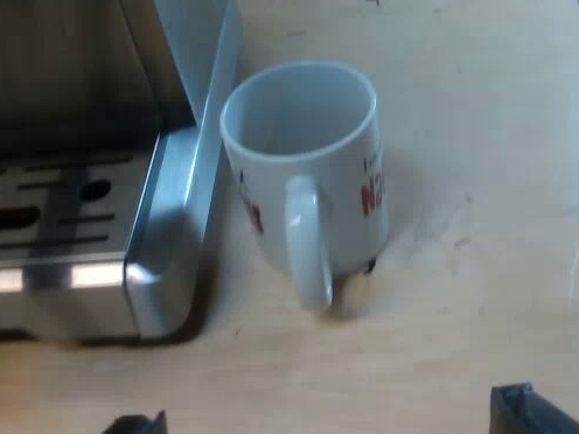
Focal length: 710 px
Check whether the width of the mug at pixel (x=307, y=174) is under 3 cm.
No
Please, the length of the mug at pixel (x=307, y=174)?
About 12.1 cm
